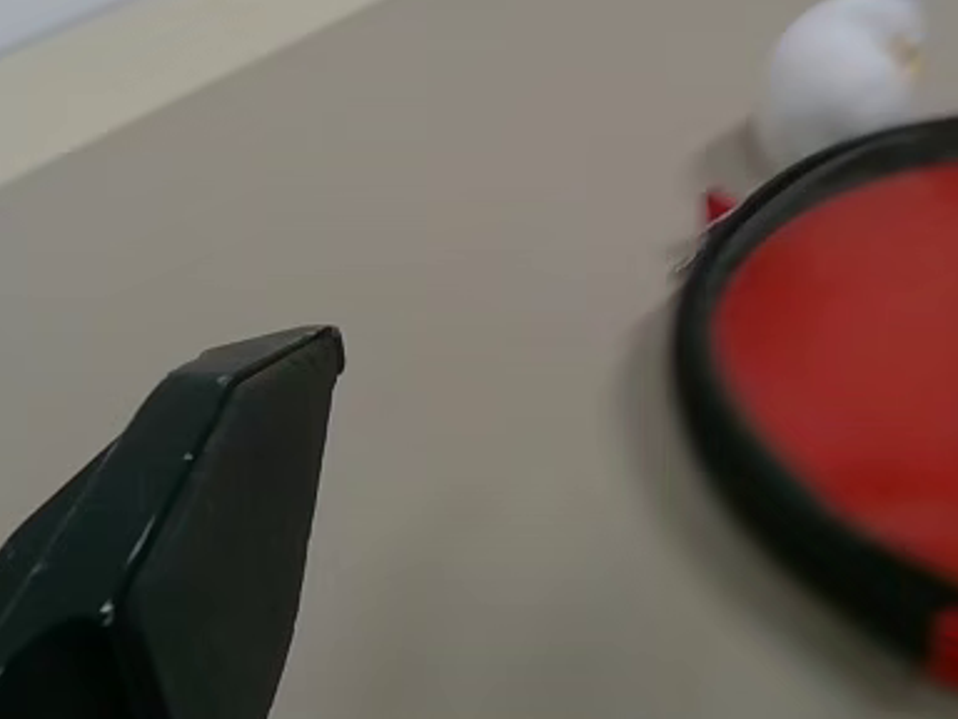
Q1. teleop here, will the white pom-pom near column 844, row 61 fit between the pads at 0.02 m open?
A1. nope

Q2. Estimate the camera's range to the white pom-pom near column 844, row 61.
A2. about 29.3 cm

